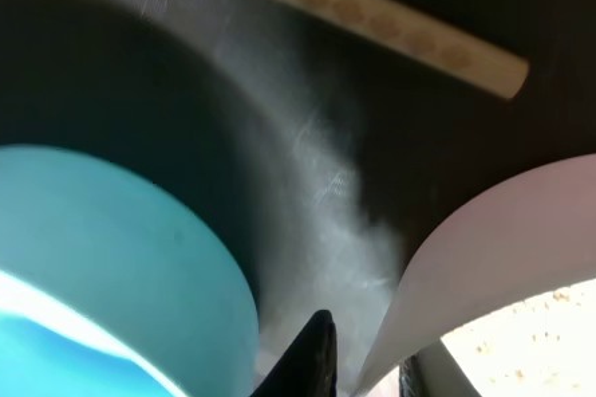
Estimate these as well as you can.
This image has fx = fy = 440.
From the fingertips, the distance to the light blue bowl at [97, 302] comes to 5.2 cm.
